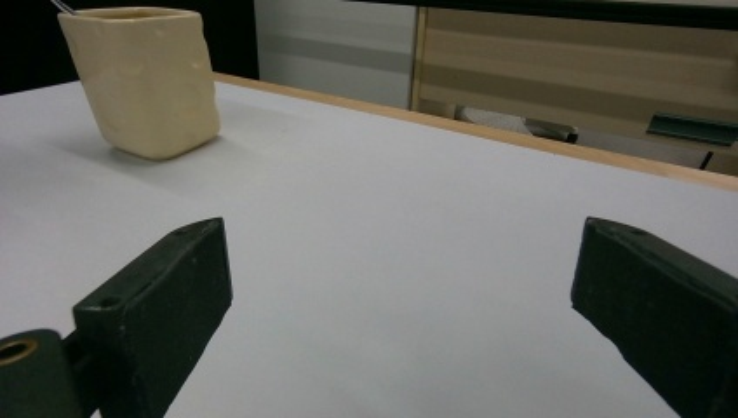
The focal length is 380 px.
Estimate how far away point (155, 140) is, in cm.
30.7
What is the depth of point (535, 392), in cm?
15.5
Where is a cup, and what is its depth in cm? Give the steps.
Position in the image: (136, 46)
Edges: (86, 92), (209, 66)
Span in the image = √((209 - 86)² + (92 - 66)²) = 126 px
Actual span ≈ 9.7 cm
Distance = focal length · actual span / span in the image = 380 · 9.7 / 126 = 29.3 cm
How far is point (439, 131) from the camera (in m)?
0.400
